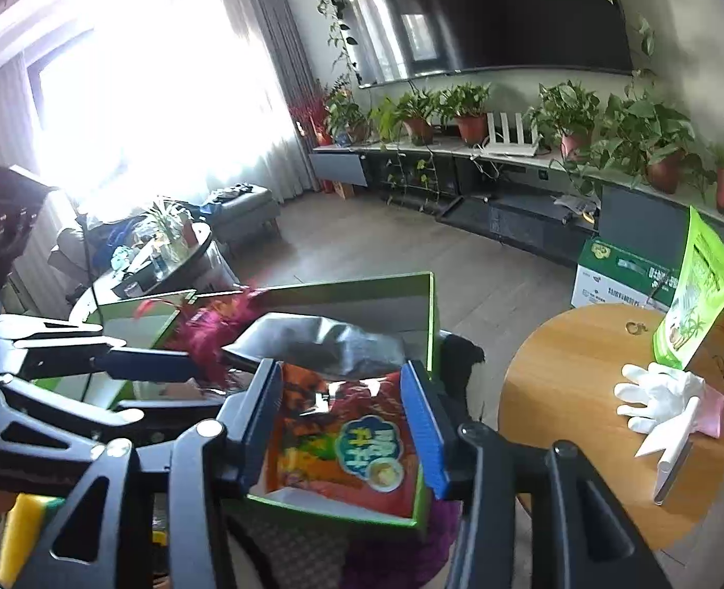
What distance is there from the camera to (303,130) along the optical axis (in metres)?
2.12

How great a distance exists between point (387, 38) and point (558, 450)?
6.458ft

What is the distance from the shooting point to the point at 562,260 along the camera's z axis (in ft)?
3.15

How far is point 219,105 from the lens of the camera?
2043mm

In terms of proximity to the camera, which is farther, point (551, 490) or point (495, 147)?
point (495, 147)

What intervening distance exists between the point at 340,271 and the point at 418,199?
0.60 meters

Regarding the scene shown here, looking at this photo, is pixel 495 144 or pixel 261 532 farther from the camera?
pixel 495 144

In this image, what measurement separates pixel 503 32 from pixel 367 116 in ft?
3.55

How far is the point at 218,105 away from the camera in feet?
6.68

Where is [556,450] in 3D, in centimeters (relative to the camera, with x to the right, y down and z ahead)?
(5.3, 4.2, 6.8)

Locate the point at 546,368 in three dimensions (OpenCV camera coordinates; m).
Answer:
(0.244, 0.098, 0.365)

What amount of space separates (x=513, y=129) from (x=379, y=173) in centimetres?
89.5

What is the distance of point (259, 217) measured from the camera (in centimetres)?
188.0

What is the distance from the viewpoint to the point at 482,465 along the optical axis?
0.214 ft

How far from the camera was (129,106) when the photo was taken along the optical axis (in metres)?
1.67

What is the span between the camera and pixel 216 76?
1912 millimetres

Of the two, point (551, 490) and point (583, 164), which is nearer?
point (551, 490)

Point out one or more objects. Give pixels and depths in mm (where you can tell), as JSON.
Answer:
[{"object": "open green-rimmed box", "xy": [341, 288], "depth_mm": 301}, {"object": "orange snack bag", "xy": [341, 443], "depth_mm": 190}, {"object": "white glove", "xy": [659, 396]}, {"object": "pink feather toy", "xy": [216, 328], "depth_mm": 282}, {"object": "round wooden table", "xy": [575, 364], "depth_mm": 351}, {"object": "upright green pouch", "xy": [700, 297]}]
